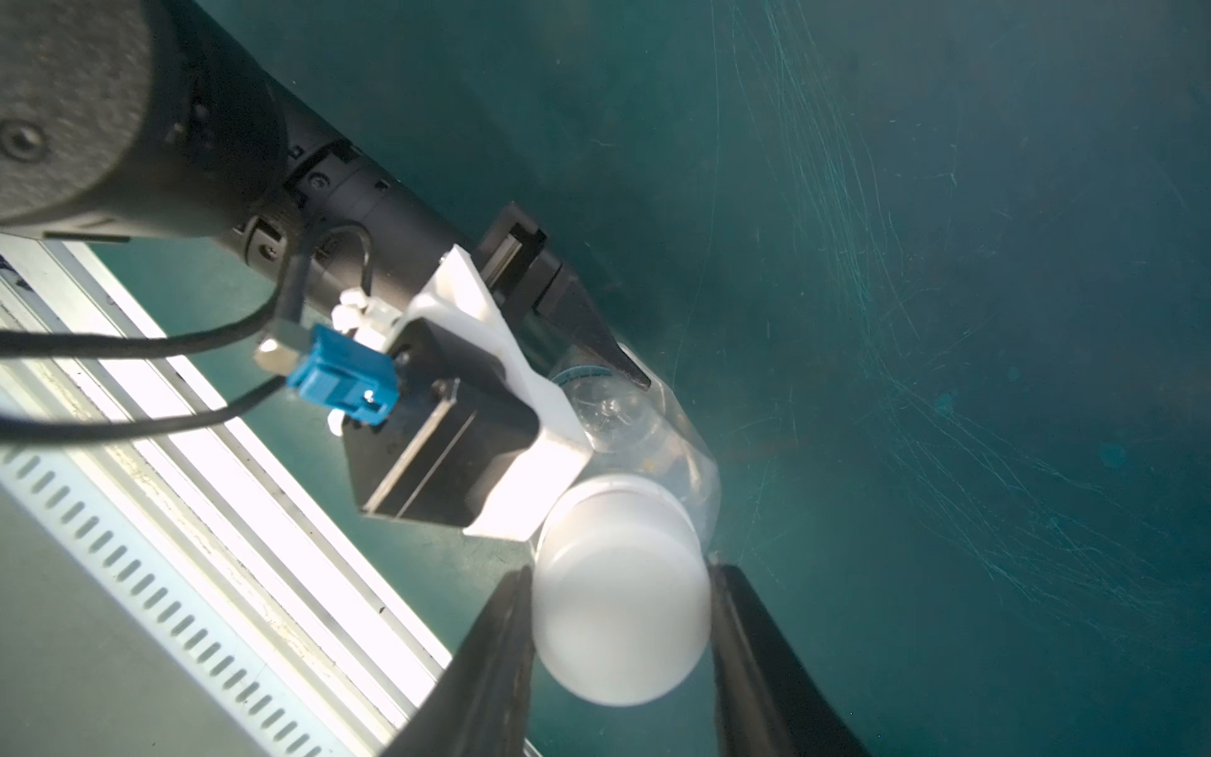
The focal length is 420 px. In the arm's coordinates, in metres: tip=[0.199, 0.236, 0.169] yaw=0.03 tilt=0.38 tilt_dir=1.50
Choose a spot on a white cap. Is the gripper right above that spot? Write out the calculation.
White cap: at (619, 609)
Going straight down, the gripper lands at: (608, 597)
Offset right in the picture: about 0.001 m
Offset up in the picture: about 0.004 m
Picture right, in the arm's axes = (cos(yaw), sin(yaw)) = (cos(0.03), sin(0.03)) = (1.000, 0.030)
Picture up, in the arm's axes = (-sin(yaw), cos(yaw)) = (-0.030, 1.000)
Move = offset right * picture right + offset up * picture up = 0.001 * (1.000, 0.030) + 0.004 * (-0.030, 1.000) = (0.001, 0.004) m
Goal = tip + move = (0.199, 0.236) + (0.001, 0.004) = (0.200, 0.240) m
Distance to move = sqrt(0.001^2 + 0.004^2) = 0.004 m
Lined up (within 0.02 m)? 0.004 < 0.02, so yes
